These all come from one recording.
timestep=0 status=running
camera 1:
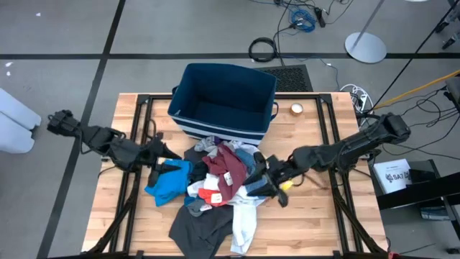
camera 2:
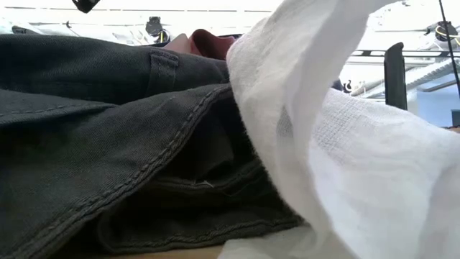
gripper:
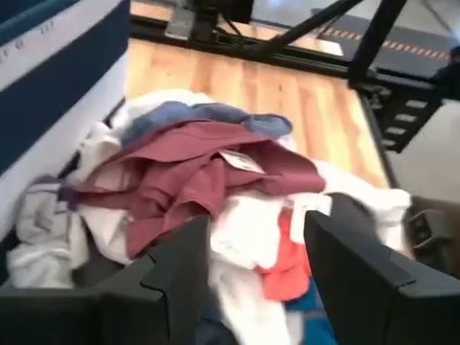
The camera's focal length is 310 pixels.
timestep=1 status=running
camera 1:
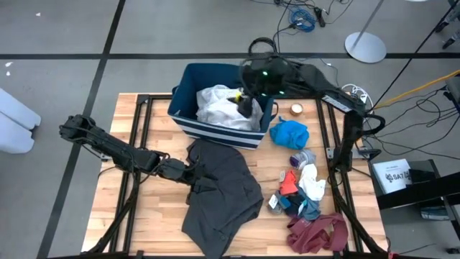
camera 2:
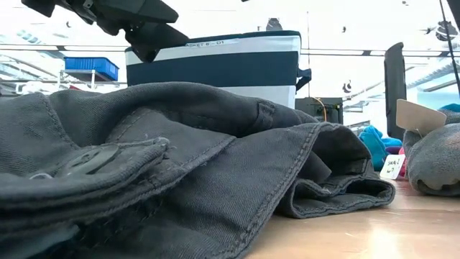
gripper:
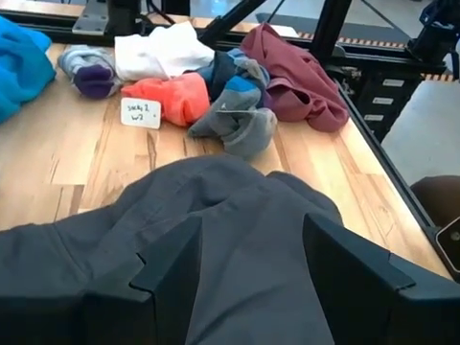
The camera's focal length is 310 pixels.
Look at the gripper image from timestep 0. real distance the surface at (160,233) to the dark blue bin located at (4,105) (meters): 0.145
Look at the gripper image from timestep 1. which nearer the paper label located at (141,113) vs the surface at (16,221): surface at (16,221)
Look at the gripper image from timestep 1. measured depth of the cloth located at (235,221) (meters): 0.271
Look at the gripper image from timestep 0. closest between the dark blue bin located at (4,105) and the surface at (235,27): dark blue bin located at (4,105)
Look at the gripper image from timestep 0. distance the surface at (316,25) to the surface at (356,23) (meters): 2.162
